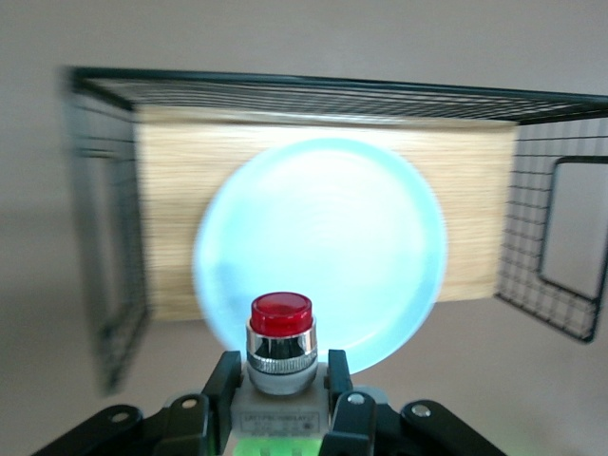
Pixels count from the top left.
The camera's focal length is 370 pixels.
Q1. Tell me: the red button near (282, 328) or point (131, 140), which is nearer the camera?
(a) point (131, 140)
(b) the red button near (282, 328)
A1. (b) the red button near (282, 328)

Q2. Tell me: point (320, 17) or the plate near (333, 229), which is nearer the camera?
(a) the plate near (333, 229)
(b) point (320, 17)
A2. (a) the plate near (333, 229)

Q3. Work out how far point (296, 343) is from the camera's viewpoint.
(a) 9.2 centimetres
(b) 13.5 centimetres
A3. (b) 13.5 centimetres

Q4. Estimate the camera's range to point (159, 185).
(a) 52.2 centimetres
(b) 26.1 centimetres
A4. (b) 26.1 centimetres

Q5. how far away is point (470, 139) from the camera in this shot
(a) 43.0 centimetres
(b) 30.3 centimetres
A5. (b) 30.3 centimetres

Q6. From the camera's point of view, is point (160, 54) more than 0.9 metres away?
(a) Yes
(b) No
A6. (b) No

